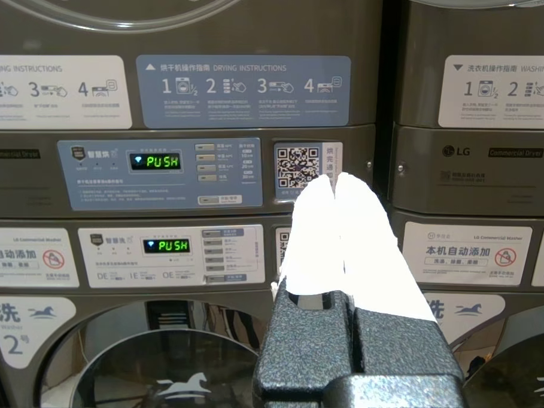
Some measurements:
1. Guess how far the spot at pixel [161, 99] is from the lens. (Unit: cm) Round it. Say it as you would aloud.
fifty-four centimetres
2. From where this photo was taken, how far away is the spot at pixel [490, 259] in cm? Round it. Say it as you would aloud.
sixty centimetres
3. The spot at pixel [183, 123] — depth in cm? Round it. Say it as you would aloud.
fifty-five centimetres
